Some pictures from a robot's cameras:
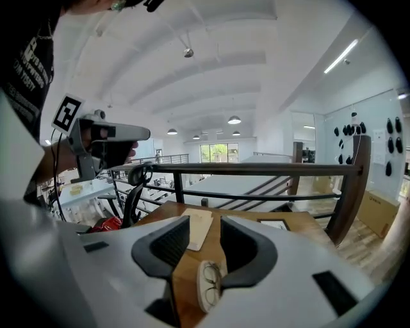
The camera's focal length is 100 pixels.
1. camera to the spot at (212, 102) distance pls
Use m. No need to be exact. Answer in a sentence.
In this image, the depth of the spot at (212, 102) is roughly 4.0 metres.
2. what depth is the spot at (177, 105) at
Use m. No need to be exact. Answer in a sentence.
Looking through the camera, the spot at (177, 105) is about 4.1 metres away.
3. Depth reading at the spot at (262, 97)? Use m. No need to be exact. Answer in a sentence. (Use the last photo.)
The distance from the camera to the spot at (262, 97) is 2.8 metres.
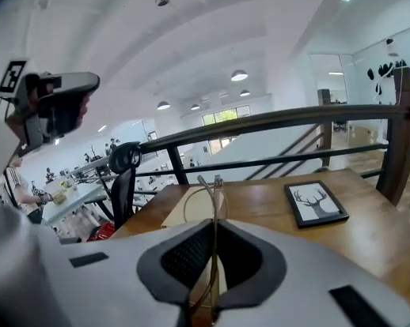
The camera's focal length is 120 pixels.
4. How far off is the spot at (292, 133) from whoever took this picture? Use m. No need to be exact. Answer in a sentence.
From the lens, the spot at (292, 133) is about 1.6 metres away.
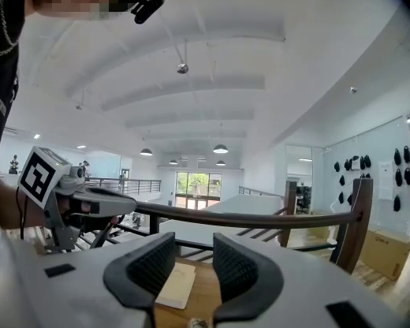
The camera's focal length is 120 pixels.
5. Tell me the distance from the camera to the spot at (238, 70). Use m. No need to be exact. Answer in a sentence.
The camera is separated from the spot at (238, 70) by 2.4 metres.
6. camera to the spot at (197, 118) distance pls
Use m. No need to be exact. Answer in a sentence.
Measured from the camera, the spot at (197, 118) is 4.3 metres away.
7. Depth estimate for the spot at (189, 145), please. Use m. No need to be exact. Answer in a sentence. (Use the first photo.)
From the lens, the spot at (189, 145) is about 6.0 metres away.
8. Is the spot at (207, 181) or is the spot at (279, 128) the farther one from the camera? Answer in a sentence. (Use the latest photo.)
Given the spot at (207, 181) and the spot at (279, 128), the farther one from the lens is the spot at (207, 181).
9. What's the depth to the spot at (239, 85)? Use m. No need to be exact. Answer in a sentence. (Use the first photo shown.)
The depth of the spot at (239, 85) is 2.9 metres.
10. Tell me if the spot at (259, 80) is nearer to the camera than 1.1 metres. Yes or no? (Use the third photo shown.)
No
